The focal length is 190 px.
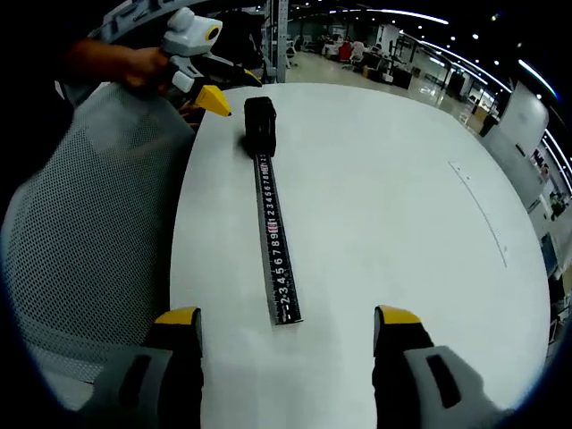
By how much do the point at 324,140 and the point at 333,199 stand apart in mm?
139

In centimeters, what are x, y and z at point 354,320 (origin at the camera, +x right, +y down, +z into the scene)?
(6.5, 10.0, 16.2)

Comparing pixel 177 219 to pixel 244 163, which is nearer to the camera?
pixel 177 219

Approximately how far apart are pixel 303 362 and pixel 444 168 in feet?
1.501

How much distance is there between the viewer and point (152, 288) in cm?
16.7

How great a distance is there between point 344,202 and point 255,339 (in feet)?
0.635

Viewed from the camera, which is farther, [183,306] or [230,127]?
[230,127]

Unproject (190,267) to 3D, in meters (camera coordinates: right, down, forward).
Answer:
(-0.109, 0.052, 0.186)

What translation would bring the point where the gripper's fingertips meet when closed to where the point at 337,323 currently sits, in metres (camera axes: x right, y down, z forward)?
(0.043, 0.039, 0.035)

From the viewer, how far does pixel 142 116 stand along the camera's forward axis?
0.196 metres

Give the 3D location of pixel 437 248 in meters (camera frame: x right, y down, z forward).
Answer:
(0.211, 0.039, 0.205)

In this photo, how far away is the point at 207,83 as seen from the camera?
0.591ft

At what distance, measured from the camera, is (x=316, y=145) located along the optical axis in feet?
1.010

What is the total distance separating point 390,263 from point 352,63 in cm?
537.4

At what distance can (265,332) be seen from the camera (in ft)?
0.509

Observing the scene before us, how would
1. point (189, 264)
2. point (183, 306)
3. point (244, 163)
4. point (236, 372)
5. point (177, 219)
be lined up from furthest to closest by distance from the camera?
1. point (244, 163)
2. point (177, 219)
3. point (189, 264)
4. point (183, 306)
5. point (236, 372)

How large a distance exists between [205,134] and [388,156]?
1.186 ft

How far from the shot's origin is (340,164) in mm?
281

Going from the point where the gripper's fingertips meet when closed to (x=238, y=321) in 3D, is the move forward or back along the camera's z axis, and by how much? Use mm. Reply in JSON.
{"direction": "forward", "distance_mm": 34}

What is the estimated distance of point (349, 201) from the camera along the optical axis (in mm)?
241

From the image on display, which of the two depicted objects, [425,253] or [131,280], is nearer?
[131,280]

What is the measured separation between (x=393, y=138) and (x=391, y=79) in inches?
184.66

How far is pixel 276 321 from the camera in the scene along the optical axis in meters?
0.155

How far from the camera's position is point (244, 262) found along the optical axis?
0.193 m

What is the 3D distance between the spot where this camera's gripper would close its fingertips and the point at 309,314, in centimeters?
5.2

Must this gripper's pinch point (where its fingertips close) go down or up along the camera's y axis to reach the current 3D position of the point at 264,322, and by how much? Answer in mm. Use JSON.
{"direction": "down", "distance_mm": 35}

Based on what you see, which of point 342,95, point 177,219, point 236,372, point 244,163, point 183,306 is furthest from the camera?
point 342,95
